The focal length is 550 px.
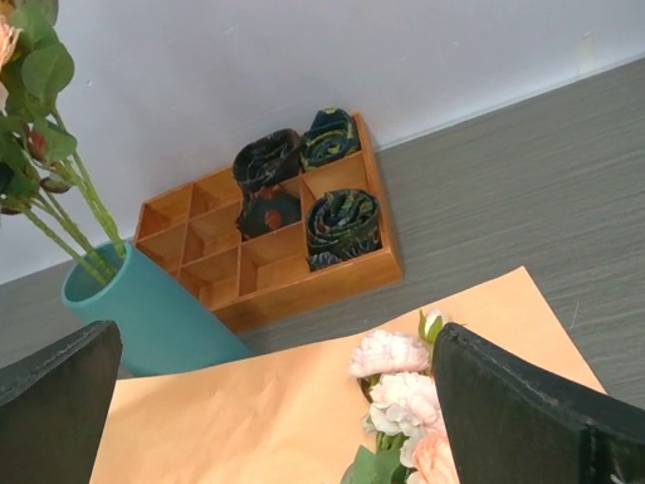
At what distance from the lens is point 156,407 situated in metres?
0.45

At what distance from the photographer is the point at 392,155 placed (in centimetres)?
71.6

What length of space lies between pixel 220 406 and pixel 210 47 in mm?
424

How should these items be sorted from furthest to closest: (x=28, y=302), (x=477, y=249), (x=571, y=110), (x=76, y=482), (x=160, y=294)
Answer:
(x=28, y=302), (x=571, y=110), (x=477, y=249), (x=160, y=294), (x=76, y=482)

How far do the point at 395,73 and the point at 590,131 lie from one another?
9.06 inches

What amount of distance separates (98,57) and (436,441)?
58.3cm

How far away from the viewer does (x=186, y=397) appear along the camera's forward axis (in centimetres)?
46.5

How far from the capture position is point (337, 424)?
0.49 metres

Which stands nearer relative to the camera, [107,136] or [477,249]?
[477,249]

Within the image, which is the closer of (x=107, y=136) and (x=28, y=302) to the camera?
(x=107, y=136)

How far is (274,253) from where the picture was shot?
63.6 cm

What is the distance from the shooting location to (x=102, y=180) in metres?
0.79

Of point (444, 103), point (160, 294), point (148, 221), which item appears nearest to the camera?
point (160, 294)

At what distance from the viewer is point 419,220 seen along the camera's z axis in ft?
2.04

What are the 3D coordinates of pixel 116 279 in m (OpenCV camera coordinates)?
(-0.157, 0.029, 0.402)

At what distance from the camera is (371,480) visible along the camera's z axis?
0.41 meters

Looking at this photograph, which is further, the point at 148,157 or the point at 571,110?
the point at 148,157

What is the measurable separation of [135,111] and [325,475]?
0.52 metres

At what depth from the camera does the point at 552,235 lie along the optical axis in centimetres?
54.0

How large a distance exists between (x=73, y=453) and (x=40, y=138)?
321 mm

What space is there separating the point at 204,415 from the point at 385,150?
1.379 feet

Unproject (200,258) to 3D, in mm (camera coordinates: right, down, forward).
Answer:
(-161, 22, 706)

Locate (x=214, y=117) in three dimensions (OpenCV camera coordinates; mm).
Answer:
(-145, -165, 722)
